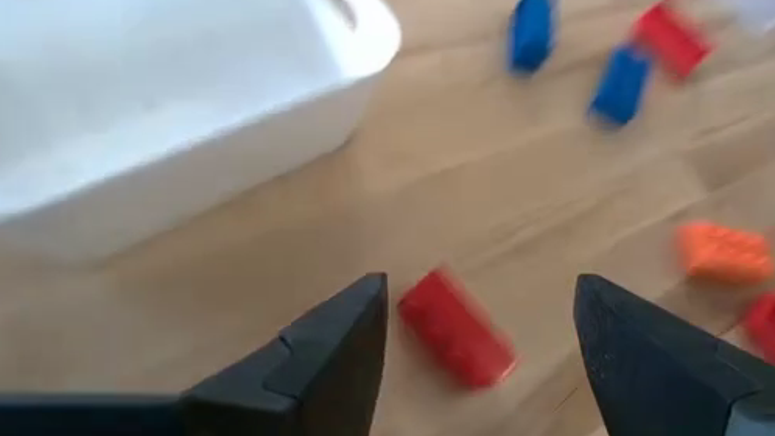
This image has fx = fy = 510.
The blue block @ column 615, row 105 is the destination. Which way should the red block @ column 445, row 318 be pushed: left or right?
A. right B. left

A. right

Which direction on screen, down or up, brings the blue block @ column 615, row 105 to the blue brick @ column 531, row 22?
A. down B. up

B. up

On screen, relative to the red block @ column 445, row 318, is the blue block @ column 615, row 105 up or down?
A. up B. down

A. up

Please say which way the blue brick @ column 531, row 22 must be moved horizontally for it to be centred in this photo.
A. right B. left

B. left

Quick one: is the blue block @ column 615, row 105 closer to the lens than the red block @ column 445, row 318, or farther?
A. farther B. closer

A. farther

